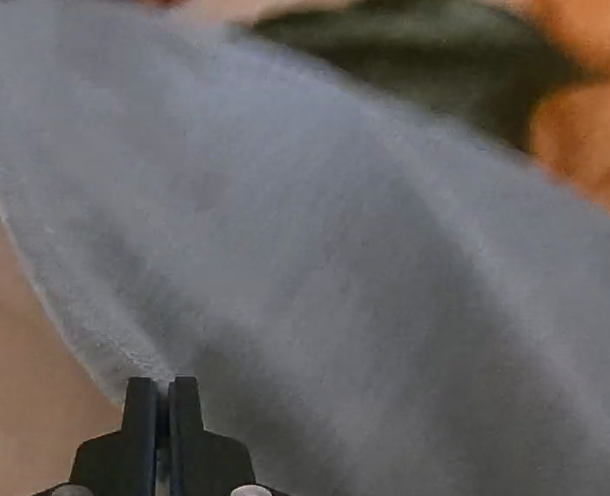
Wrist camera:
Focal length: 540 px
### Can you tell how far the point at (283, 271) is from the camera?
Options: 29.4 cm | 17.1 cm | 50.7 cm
17.1 cm

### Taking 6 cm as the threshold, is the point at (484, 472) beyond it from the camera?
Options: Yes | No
Yes

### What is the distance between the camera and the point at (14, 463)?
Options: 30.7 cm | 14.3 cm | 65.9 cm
14.3 cm

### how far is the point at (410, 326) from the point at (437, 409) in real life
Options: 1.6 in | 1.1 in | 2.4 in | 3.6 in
1.1 in

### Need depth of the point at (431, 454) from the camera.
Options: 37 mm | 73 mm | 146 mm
146 mm

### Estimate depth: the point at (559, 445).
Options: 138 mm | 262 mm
138 mm

